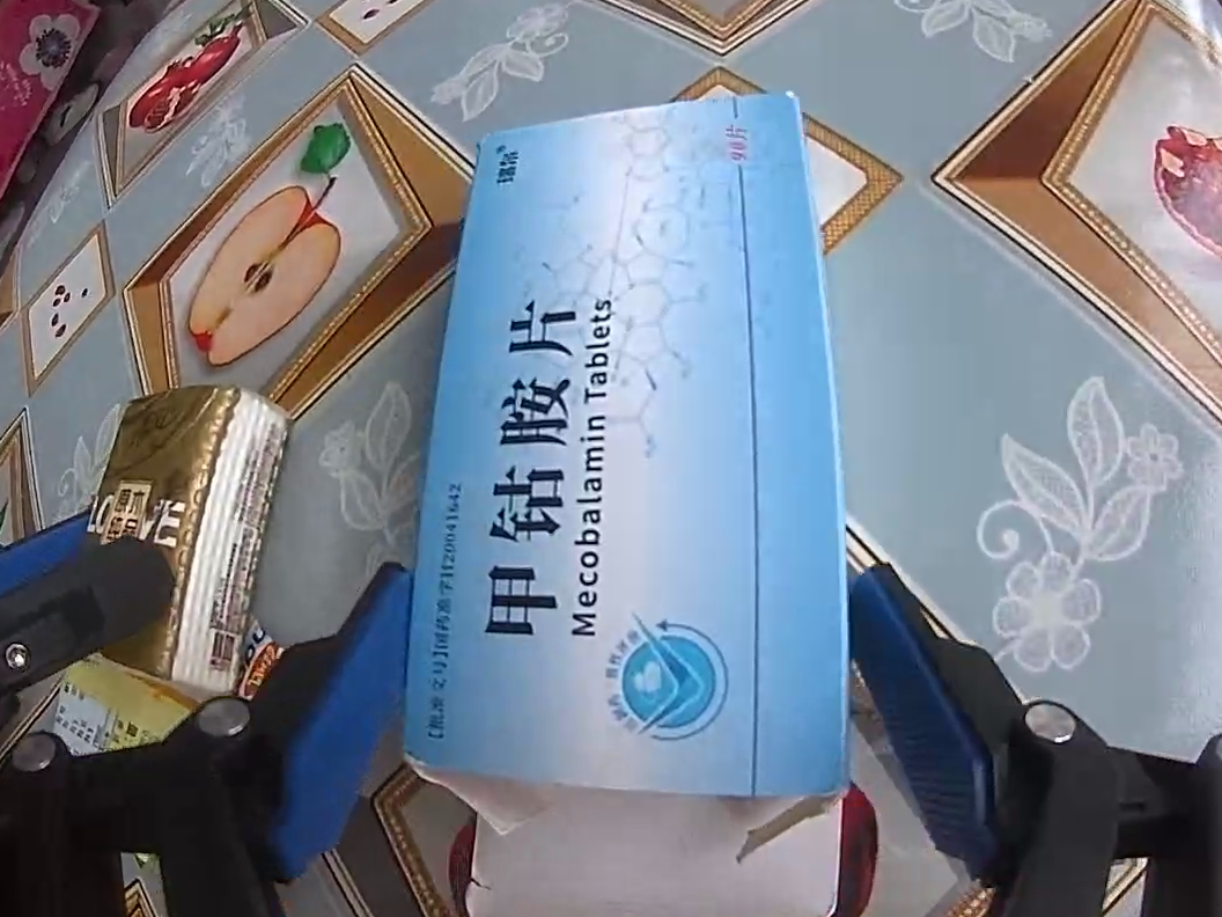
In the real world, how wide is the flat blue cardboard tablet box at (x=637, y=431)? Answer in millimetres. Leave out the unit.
66

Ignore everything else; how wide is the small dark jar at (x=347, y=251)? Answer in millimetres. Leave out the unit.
small dark jar not found

